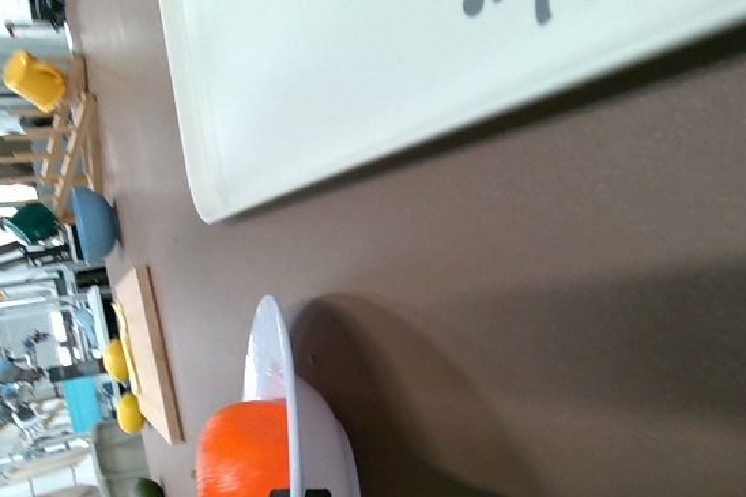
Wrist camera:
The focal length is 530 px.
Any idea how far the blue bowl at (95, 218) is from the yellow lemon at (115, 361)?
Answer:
Going straight from the blue bowl at (95, 218) to the yellow lemon at (115, 361) covers 11.4 inches.
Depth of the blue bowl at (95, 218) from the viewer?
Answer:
Judging by eye, the blue bowl at (95, 218) is 34.2 inches from the camera.
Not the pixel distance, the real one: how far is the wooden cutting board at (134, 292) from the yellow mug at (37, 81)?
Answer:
Taking depth into account, the wooden cutting board at (134, 292) and the yellow mug at (37, 81) are 17.2 inches apart.
